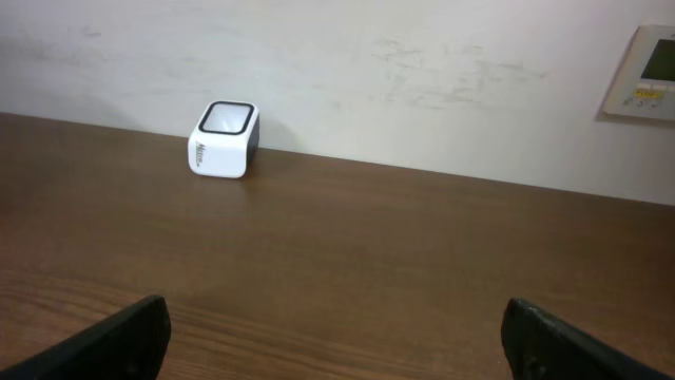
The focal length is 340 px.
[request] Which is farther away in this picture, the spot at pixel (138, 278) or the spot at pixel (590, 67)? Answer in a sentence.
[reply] It would be the spot at pixel (590, 67).
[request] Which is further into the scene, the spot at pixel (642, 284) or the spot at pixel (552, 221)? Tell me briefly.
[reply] The spot at pixel (552, 221).
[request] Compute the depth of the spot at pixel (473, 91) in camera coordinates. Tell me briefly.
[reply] Maybe 55.7 cm.
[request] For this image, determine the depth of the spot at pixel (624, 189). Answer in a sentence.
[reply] I'd say 59.1 cm.
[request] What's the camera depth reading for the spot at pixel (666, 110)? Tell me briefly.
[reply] Around 52.2 cm.
